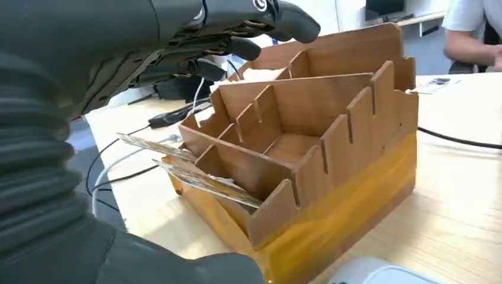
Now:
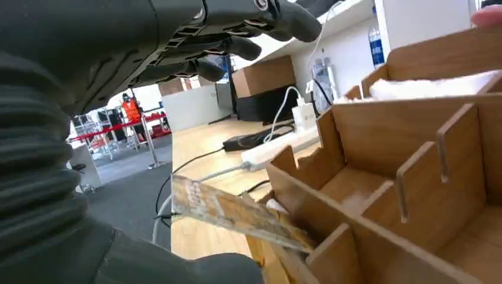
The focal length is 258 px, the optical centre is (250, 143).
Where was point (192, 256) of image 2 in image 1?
[137, 202]
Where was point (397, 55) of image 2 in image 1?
[269, 51]
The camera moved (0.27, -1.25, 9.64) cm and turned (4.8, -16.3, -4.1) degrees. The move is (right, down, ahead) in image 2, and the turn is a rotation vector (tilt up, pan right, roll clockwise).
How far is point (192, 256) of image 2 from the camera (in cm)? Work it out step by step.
Match in image 1: (137, 202)
Lens distortion: small
Corrected for the turn = (137, 202) rotated by (-4.8, 16.3, 4.1) degrees = (211, 214)
Parallax in y = 214 - 256 = -42 px
Pixels from centre = 214 - 143 = 71 px
Depth = (focal length * move down - pixels from centre * move ahead) / parallax = (258 * (-1.25) - 71 * 9.64) / (-42) = (-322.5 - 684.44) / (-42) = -1006.94 / (-42) = 24.0 cm
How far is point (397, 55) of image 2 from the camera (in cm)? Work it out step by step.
Match in image 1: (269, 51)
Lens distortion: small
Corrected for the turn = (269, 51) rotated by (-4.8, 16.3, 4.1) degrees = (351, 74)
Parallax in x = 351 - 397 = -46 px
Pixels from centre = 351 - 250 = 101 px
Depth = (focal length * move right - pixels from centre * move ahead) / parallax = (258 * 0.27 - 101 * 9.64) / (-46) = (69.66 - 973.64) / (-46) = -903.98 / (-46) = 19.7 cm
